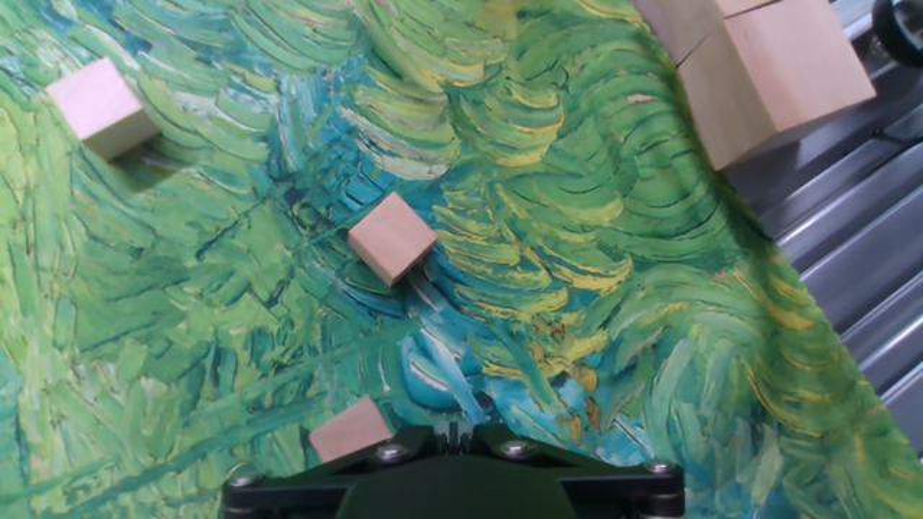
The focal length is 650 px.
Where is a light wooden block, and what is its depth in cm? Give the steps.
Pixel: (356, 430)
Endpoints: (317, 453), (380, 416)
Apparent size = sqrt((380 - 317)^2 + (453 - 416)^2) = 73 px
Actual size: about 3.0 cm
Depth = focal length * actual size / apparent size = 650 * 3.0 / 73 = 26.7 cm
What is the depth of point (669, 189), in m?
0.351
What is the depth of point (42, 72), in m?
0.315
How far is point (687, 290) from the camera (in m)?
0.344
